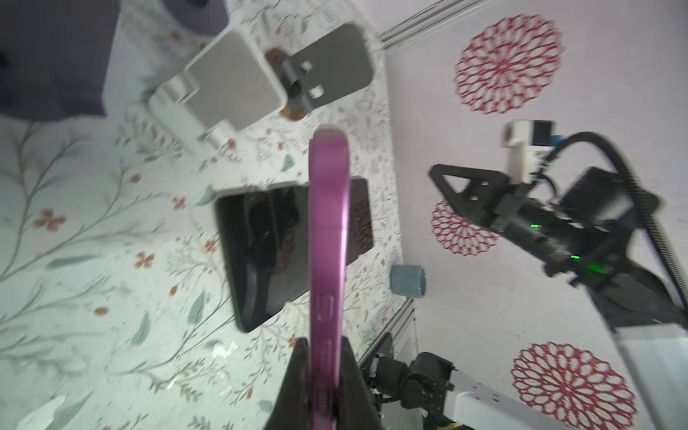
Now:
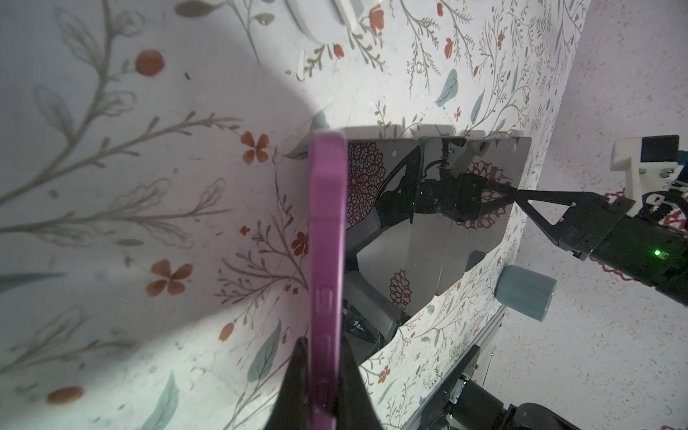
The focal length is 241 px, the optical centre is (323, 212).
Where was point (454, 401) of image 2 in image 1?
[373, 375]
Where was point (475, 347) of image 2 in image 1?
[388, 334]
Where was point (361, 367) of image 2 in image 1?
[270, 330]
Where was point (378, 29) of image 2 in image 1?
[234, 147]
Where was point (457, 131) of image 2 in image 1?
[302, 182]
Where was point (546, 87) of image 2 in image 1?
[372, 149]
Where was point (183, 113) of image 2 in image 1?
[148, 193]
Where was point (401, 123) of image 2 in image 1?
[259, 183]
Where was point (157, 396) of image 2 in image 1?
[140, 321]
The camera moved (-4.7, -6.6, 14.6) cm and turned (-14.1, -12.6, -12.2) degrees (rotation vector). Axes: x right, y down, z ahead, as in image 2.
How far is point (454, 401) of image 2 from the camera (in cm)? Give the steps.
Match in image 1: (373, 375)
Lens distortion: small, but non-square pixels can throw off triangulation
Depth by eye ≈ 37.3 cm
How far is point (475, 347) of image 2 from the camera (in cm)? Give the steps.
Match in image 1: (388, 334)
Lens distortion: small, but non-square pixels can throw off triangulation
Depth by eye ≈ 45.0 cm
